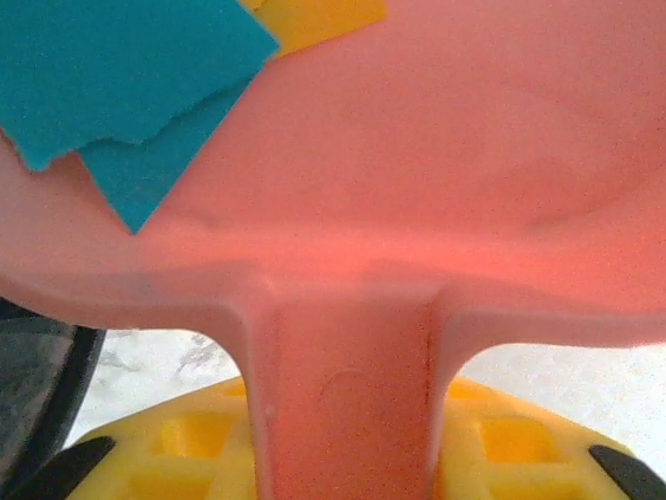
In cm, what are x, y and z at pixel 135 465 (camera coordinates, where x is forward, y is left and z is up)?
(6.6, 2.8, -3.1)

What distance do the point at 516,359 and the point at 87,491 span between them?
0.806 m

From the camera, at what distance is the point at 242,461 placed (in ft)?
0.232

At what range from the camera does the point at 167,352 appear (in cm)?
51.4

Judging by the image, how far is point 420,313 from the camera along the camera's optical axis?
6.5 cm

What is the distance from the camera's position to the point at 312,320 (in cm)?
6.7

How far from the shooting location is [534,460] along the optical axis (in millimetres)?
74

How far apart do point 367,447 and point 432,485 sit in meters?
0.011

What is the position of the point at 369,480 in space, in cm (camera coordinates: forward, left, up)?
(7.1, -0.6, -3.6)

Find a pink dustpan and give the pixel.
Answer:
(467, 144)

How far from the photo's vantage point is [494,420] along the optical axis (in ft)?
0.240

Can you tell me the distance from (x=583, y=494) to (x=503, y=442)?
0.59 inches

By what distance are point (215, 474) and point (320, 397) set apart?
0.018 meters

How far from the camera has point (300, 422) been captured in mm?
70

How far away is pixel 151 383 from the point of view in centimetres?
48.2

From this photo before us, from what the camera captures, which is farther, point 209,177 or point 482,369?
point 482,369

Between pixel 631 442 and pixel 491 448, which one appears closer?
pixel 491 448

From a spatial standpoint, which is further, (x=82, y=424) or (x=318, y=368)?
(x=82, y=424)
